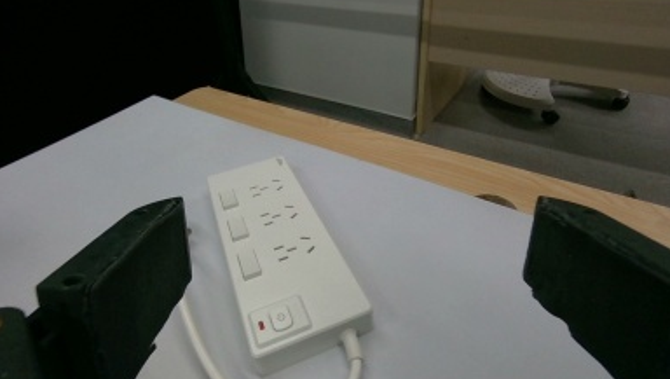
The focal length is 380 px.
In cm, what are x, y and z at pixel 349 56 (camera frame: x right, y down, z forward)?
(6.1, -55.4, 157.9)

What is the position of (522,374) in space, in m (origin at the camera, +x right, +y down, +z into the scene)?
(0.119, 0.117, 0.243)

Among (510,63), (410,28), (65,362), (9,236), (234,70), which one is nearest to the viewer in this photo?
(65,362)

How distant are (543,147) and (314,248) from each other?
4.843 ft

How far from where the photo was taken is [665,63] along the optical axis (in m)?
1.08

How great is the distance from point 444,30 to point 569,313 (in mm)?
1443

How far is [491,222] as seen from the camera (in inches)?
13.72

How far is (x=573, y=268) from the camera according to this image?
0.08m

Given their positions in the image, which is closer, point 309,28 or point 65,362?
point 65,362

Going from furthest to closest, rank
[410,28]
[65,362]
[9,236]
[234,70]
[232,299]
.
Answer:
[234,70], [410,28], [9,236], [232,299], [65,362]

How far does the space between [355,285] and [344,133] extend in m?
0.29

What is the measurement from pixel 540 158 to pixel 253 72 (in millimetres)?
1353

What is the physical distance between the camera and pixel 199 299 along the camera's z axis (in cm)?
30.2

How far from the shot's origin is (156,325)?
77 millimetres

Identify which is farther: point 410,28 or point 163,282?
point 410,28

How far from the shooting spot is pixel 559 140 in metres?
1.53

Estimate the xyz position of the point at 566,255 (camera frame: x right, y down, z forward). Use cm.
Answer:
(5.0, 1.4, 8.2)

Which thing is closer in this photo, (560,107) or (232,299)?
(232,299)

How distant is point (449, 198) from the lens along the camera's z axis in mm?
379

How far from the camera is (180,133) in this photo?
51.9cm

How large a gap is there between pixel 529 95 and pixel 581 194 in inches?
56.18

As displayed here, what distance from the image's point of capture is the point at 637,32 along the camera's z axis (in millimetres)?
1080

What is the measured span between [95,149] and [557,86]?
6.250 ft
